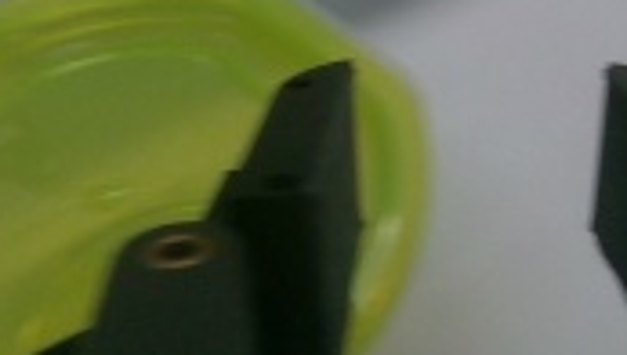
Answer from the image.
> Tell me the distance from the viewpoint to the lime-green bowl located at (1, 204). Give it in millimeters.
162 millimeters
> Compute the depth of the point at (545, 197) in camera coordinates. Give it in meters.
0.199 meters
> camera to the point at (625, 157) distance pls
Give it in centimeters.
9.6 centimeters
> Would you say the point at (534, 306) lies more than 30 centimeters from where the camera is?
No
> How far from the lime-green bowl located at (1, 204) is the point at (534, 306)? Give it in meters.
0.116 meters
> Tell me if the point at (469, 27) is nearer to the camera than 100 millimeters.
No
